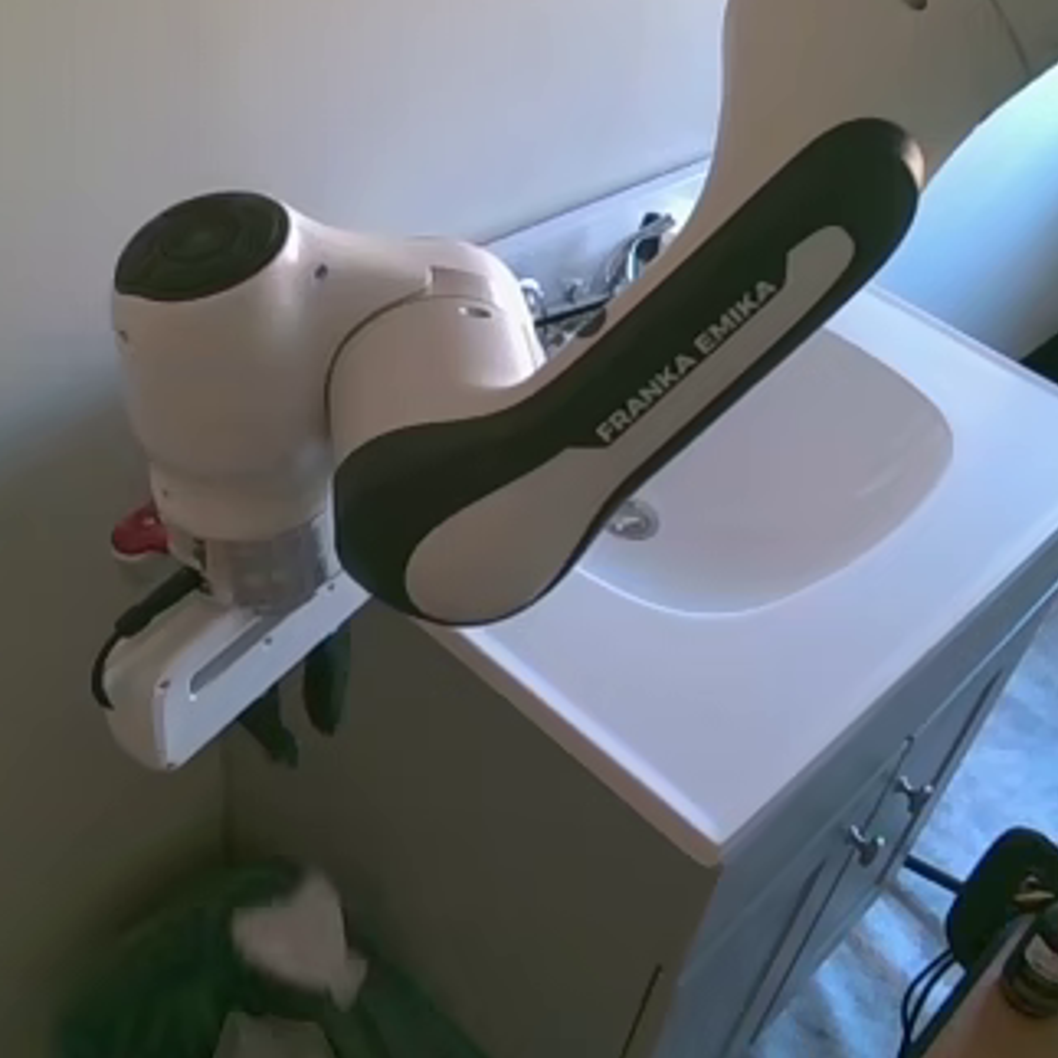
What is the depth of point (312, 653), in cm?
71.1
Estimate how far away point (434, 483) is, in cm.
47.5
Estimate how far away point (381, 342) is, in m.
0.529
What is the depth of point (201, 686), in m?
0.626
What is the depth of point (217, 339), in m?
0.502
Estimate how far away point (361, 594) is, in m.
0.705
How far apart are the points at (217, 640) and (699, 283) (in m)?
0.299
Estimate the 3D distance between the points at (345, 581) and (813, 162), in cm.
34.6
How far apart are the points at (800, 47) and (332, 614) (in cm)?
37.6
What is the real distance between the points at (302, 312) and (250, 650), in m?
0.199
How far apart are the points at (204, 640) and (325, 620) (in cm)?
9.0
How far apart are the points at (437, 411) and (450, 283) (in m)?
0.080
